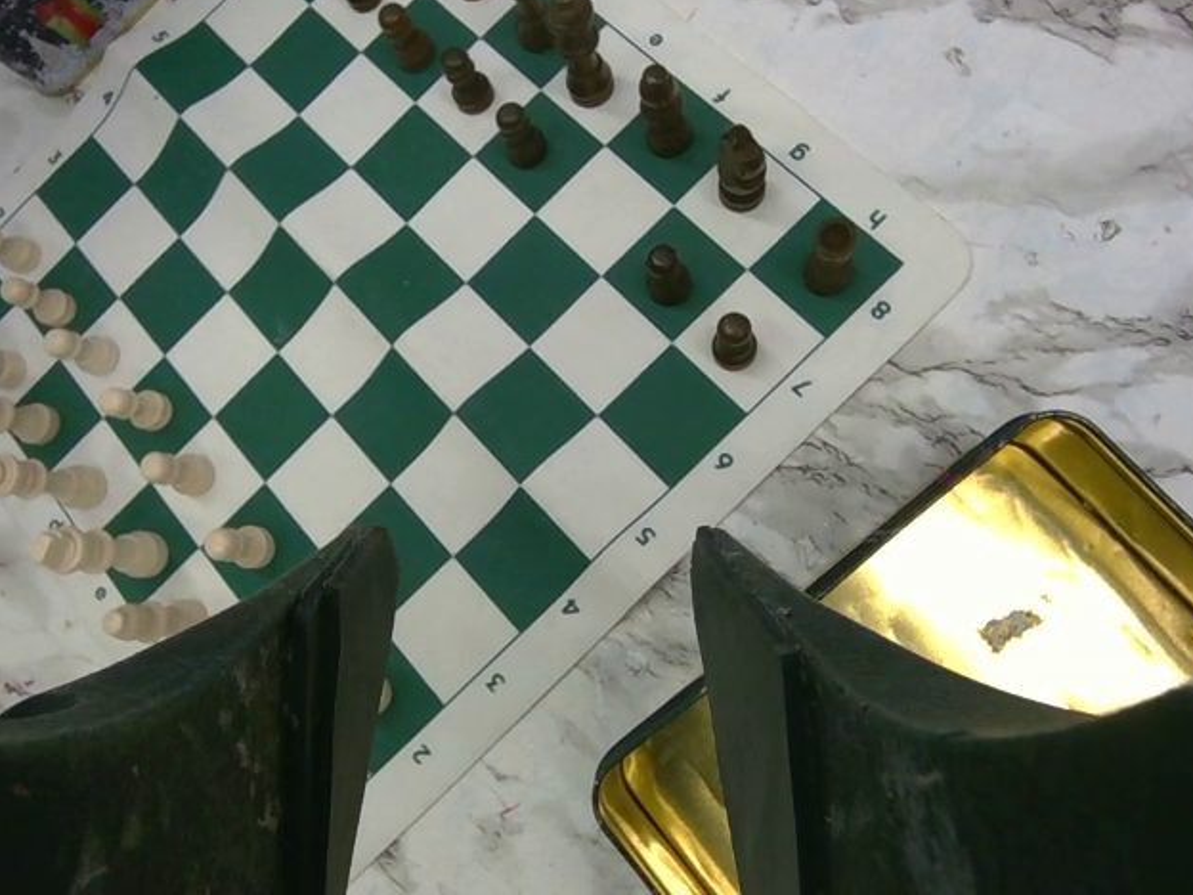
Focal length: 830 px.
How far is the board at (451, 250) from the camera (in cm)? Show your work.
True size ≈ 32.9 cm
Edges: (85, 607), (683, 25)
Apparent size = √((683 − 85)² + (607 − 25)²) = 834 px
Depth = focal length × true size / apparent size = 830 × 32.9 / 834 = 32.7 cm
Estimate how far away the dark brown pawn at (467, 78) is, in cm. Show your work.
True size ≈ 2.6 cm
Edges: (456, 47), (479, 112)
Apparent size = √((479 − 456)² + (112 − 47)²) = 69 px
Depth = focal length × true size / apparent size = 830 × 2.6 / 69 = 31.3 cm
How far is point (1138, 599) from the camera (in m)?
0.249
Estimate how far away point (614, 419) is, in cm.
29.6
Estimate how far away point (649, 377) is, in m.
0.296
